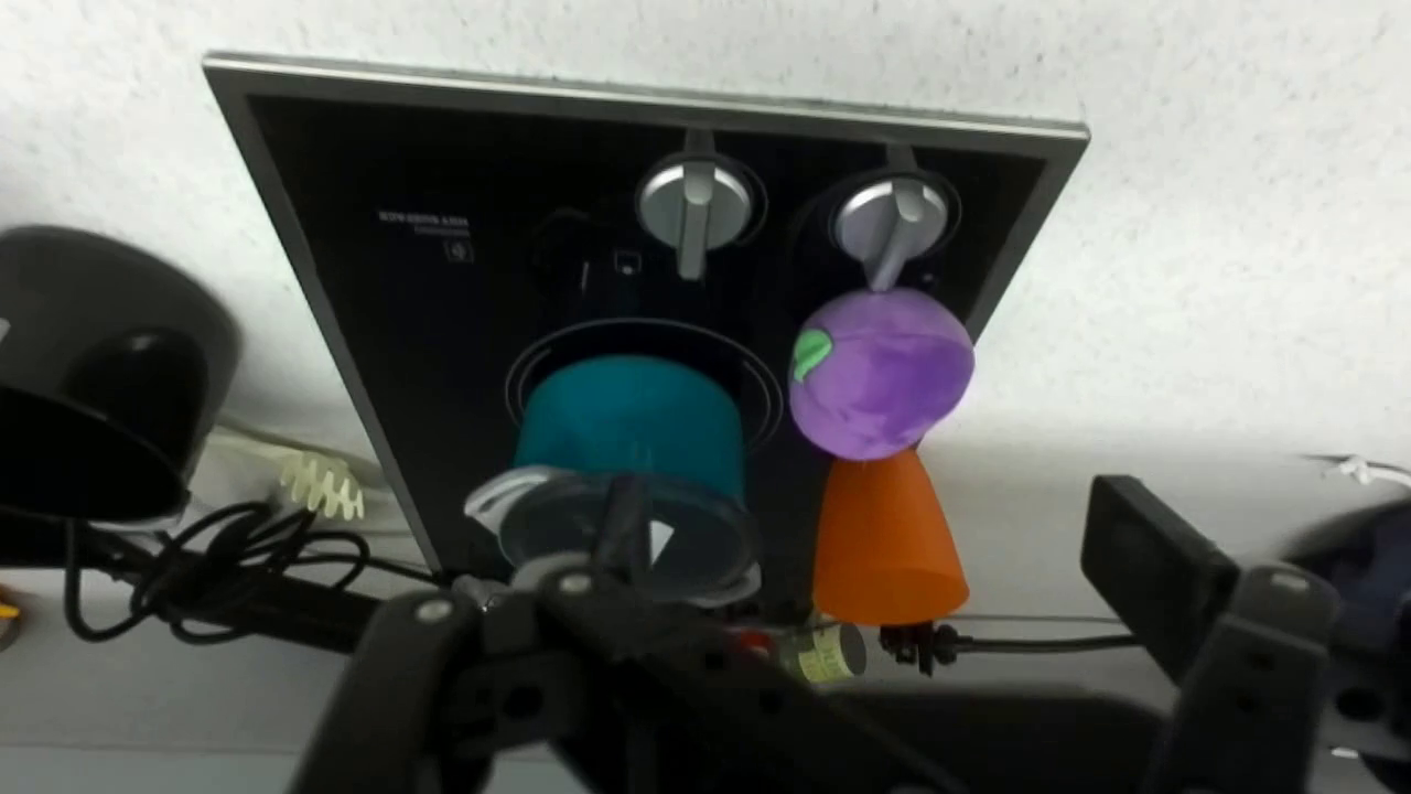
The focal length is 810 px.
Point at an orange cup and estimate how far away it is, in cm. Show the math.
Position in the image: (886, 540)
Edges: (816, 554), (950, 529)
Apparent size = sqrt((950 - 816)^2 + (554 - 529)^2) = 136 px
Physical size ≈ 7.0 cm
Depth = focal length * physical size / apparent size = 810 * 7.0 / 136 = 41.7 cm
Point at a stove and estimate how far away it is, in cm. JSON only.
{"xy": [376, 277], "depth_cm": 34.8}
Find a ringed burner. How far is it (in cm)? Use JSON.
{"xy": [645, 336], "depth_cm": 37.4}
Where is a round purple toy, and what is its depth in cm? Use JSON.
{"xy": [881, 375], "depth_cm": 30.2}
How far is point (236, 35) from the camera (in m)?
0.273
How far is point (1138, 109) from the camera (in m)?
0.284
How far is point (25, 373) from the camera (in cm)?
30.5
